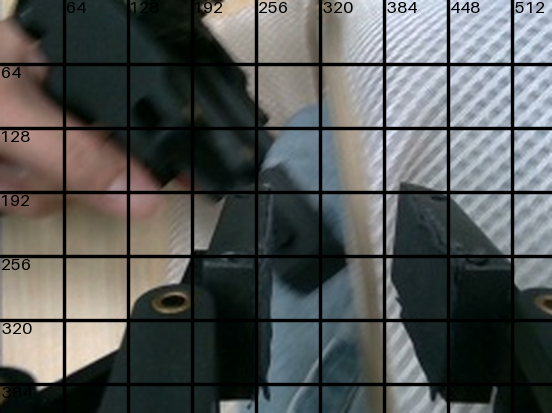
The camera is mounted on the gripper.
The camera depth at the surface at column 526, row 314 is 0.063 m.
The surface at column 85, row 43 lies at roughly 0.152 m from the camera.
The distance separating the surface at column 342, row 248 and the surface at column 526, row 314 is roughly 0.098 m.
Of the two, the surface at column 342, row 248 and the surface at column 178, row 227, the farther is the surface at column 178, row 227.
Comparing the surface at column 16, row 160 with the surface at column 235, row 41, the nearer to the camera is the surface at column 16, row 160.
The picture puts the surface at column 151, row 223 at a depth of 0.243 m.
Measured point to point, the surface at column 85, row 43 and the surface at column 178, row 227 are 0.107 m apart.
